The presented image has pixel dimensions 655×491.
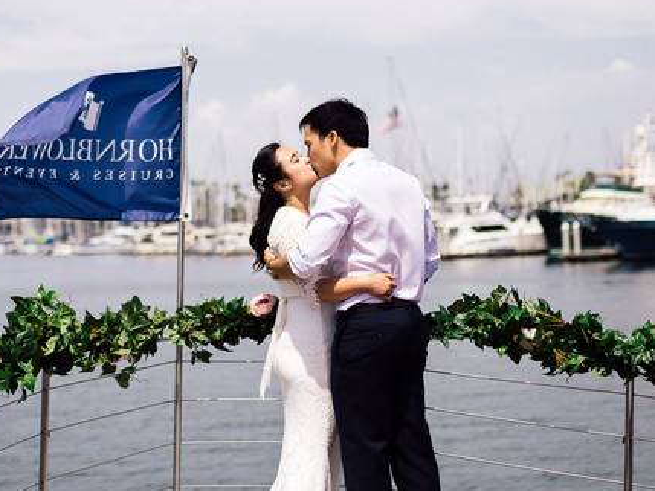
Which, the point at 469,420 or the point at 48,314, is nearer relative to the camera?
the point at 48,314

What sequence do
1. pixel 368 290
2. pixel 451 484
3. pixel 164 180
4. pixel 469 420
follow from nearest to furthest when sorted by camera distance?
pixel 368 290 → pixel 164 180 → pixel 451 484 → pixel 469 420

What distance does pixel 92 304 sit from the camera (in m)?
52.1

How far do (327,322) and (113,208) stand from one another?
1434 millimetres

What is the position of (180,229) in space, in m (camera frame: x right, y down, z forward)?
(-0.85, -0.09, 5.77)

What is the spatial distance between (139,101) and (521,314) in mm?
2294

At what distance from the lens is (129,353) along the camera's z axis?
4830mm

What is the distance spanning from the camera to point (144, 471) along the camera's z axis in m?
15.5

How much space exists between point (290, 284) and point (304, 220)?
0.29 metres

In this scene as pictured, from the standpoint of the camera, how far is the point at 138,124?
533 cm

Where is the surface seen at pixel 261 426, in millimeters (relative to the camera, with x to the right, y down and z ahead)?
(-1216, 3312, 18488)

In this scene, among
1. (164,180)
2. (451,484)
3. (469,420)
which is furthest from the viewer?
(469,420)

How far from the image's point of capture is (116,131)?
528 centimetres

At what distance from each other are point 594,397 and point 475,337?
54.9 ft

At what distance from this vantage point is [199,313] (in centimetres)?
517

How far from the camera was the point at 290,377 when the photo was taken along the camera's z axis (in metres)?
4.49

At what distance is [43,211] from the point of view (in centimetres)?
515

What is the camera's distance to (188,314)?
5.16m

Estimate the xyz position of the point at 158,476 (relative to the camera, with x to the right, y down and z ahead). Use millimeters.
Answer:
(-2579, 3501, 15263)

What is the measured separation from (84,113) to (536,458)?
11719 millimetres

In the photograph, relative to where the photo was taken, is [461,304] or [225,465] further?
[225,465]

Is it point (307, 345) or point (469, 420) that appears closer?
point (307, 345)

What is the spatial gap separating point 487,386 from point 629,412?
17.5 metres
